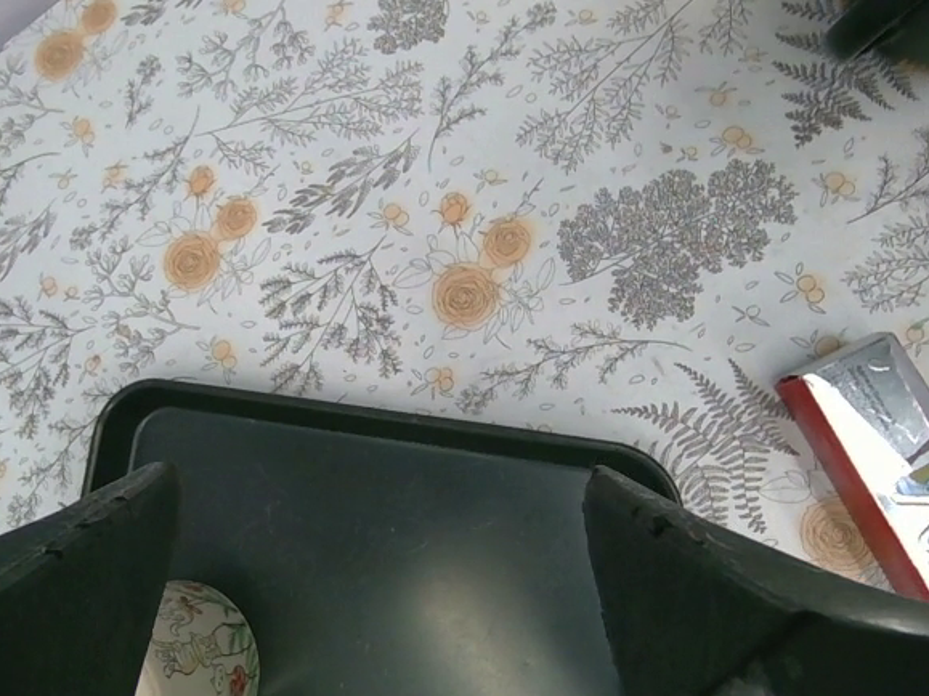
In the gripper's forward direction, the gap from the tips to the black tray near (393, 513) measures 12 cm.
Relative to my fingers, the foil packet near (891, 433) is on my right.
The remaining forward travel before the fingers are even with the foil packet near (891, 433) is 11 cm.
